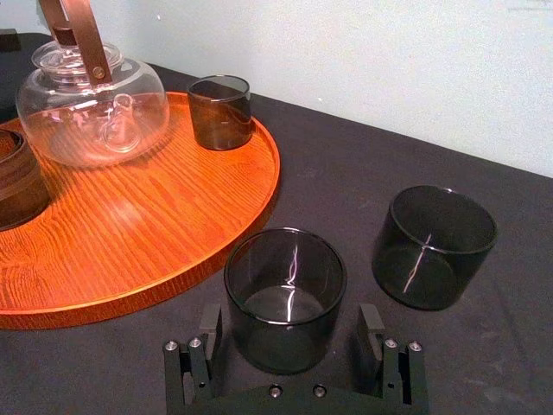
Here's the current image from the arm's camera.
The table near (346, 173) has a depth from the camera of 349 millimetres.
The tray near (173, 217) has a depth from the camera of 290 millimetres.
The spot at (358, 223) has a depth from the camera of 293 millimetres.
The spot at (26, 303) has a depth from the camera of 224 millimetres.
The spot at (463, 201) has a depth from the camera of 233 millimetres.
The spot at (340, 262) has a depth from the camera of 193 millimetres.
